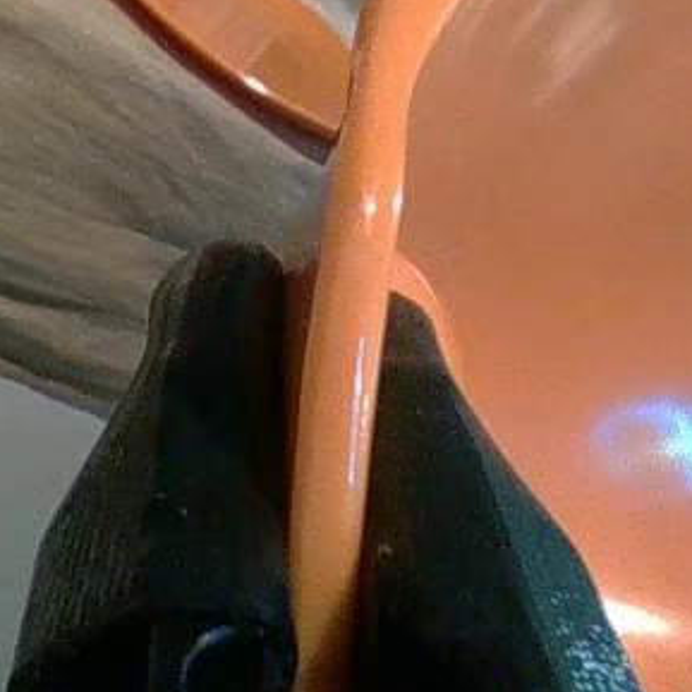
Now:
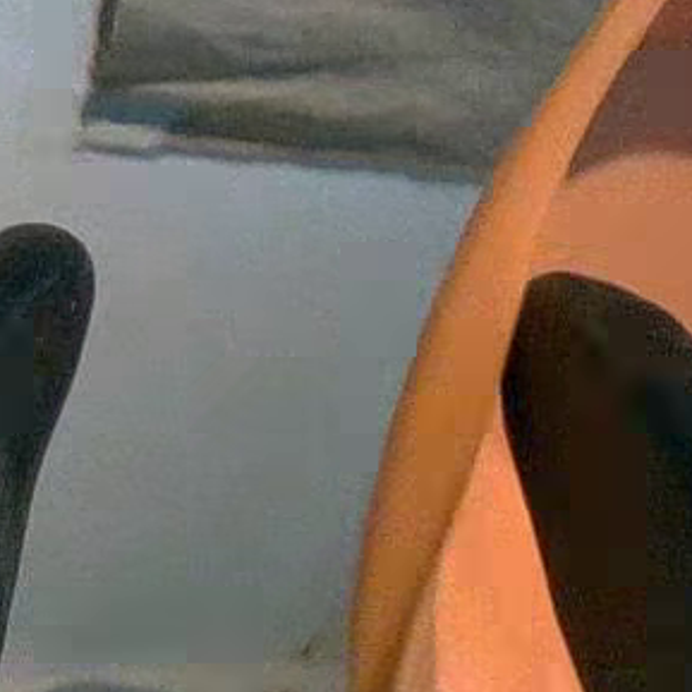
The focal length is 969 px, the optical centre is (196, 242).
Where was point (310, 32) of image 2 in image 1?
[68, 273]
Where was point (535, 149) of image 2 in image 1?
moved
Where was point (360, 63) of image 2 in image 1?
[110, 316]
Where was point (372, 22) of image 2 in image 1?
[132, 285]
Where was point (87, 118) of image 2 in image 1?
out of view
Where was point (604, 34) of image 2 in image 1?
moved
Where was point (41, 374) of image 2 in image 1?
on the gripper
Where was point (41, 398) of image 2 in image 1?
on the gripper
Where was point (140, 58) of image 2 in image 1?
out of view
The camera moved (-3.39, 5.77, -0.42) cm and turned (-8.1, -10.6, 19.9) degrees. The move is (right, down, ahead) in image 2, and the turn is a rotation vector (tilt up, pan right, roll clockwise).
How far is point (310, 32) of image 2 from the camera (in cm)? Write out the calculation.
Same point in image 1: (68, 273)
Lens distortion: small
Corrected for the turn = (68, 273) rotated by (8.1, 10.6, -19.9) degrees = (239, 149)
Disparity in y = 149 - 32 = 117 px
Pixels from centre = 149 - 242 = -93 px
Depth = (focal length · move down - pixels from centre · move ahead) / disparity = (969 · 5.77 - (-93) · (-0.42)) / 117 = (5591.13 - 39.06) / 117 = 5552.07 / 117 = 47.5 cm
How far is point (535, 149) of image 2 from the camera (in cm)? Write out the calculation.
Same point in image 1: it moved, so can't triangulate
Estimated depth ≈ 8.4 cm
